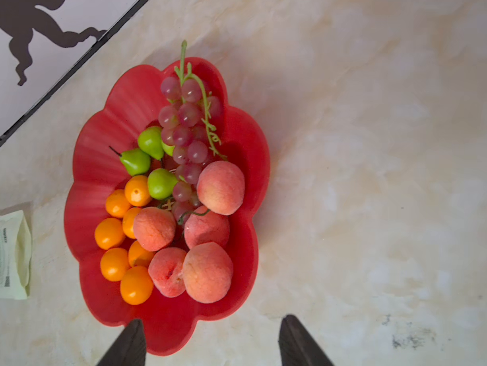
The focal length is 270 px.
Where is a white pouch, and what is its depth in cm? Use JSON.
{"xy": [4, 251], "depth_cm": 46.0}
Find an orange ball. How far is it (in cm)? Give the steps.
Location: (109, 234)
Edge pixels: (94, 238), (122, 228)
Size in pixels = sqrt((122 - 94)^2 + (238 - 228)^2) = 30 px
Real size ≈ 3.2 cm
Depth = focal length * real size / size in pixels = 270 * 3.2 / 30 = 28.8 cm
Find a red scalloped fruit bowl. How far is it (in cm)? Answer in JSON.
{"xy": [136, 99], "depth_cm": 29.8}
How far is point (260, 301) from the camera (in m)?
0.24
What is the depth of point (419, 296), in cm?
18.1
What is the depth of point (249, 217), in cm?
19.8
